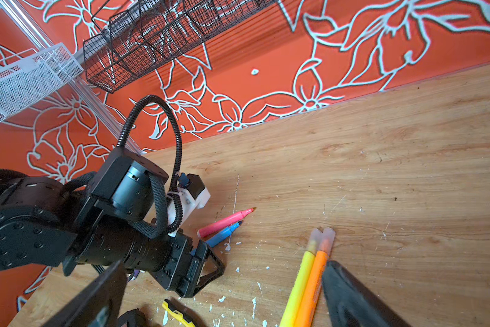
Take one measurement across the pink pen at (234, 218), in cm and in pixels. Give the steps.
Real size ≈ 12.3 cm
Opposite edges: (198, 235), (255, 209)
Size in pixels = √((255 − 198)² + (235 − 209)²) = 63 px
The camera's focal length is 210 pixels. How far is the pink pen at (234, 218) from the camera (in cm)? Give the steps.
Depth = focal length × real size ÷ size in pixels = 210 × 12.3 ÷ 63 = 41.0 cm
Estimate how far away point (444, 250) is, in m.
0.233
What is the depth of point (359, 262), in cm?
26.3
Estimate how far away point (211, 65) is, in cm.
58.8
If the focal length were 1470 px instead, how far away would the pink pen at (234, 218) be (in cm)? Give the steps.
Depth = focal length × real size ÷ size in pixels = 1470 × 12.3 ÷ 63 = 287.0 cm
